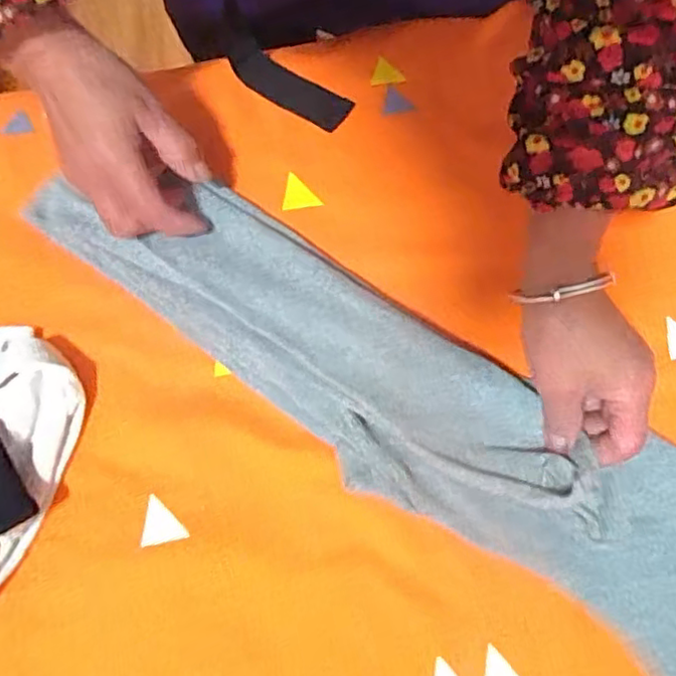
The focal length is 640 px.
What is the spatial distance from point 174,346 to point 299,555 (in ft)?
0.49

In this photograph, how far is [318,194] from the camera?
438 mm

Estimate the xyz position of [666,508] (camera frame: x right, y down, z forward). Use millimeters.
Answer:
(192, 96, 370)

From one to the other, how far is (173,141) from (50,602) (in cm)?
27.1

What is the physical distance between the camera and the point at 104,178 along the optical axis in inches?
14.93

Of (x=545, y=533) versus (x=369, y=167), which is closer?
(x=545, y=533)

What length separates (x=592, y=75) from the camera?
267 millimetres

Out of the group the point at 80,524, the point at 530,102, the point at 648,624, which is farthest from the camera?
the point at 80,524

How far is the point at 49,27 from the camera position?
0.34 metres

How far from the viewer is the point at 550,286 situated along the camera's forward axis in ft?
1.06

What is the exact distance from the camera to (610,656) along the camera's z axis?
36.3 centimetres

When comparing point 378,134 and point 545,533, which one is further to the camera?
point 378,134

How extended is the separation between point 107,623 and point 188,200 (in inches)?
9.84

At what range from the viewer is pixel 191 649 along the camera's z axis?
1.279ft

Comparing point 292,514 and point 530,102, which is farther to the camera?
point 292,514

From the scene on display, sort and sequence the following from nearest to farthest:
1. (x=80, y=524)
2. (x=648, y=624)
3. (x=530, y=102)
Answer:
1. (x=530, y=102)
2. (x=648, y=624)
3. (x=80, y=524)

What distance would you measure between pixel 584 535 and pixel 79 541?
289 millimetres

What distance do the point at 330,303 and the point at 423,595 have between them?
0.18m

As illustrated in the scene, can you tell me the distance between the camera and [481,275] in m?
0.41

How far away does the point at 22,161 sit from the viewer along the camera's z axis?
18.25 inches

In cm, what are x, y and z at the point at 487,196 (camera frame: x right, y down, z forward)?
(10.5, -10.0, 42.6)

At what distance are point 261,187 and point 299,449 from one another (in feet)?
0.58

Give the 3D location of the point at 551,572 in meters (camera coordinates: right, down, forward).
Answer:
(0.123, 0.128, 0.371)
